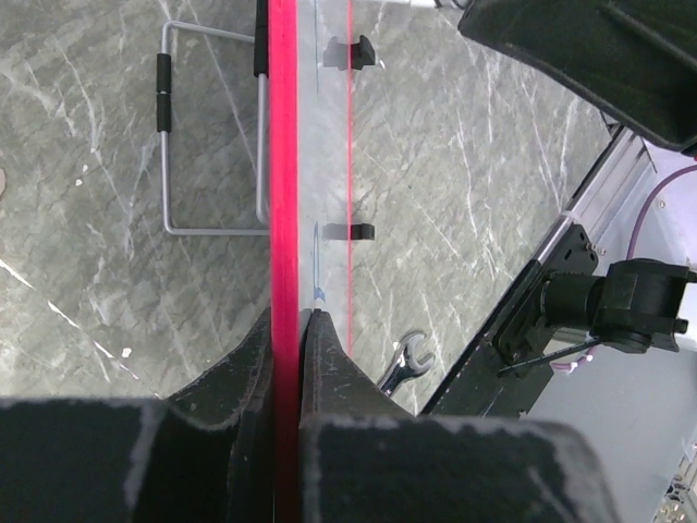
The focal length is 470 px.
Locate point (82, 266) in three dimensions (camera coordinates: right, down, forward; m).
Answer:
(-0.180, 0.003, 0.306)

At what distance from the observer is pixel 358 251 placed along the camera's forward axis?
0.429 meters

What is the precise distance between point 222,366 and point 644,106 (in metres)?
0.147

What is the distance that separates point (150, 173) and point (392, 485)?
1.110 ft

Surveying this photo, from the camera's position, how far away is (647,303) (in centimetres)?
45.1

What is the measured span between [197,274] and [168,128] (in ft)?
0.356

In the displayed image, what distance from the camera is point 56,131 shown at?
294 millimetres

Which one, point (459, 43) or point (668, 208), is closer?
point (459, 43)

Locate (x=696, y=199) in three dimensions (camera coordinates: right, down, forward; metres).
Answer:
(0.496, -0.088, 0.700)

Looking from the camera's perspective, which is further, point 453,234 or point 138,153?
point 453,234

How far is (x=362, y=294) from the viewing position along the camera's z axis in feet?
1.423

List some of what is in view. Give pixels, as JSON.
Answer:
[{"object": "bent grey wire stand", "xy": [166, 180]}]

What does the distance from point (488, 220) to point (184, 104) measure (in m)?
0.335

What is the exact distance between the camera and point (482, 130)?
1.678 ft

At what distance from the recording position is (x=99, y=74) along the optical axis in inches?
12.07

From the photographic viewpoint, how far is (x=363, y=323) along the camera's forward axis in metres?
0.436

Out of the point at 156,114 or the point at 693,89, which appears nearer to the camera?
the point at 693,89

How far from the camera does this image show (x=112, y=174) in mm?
314
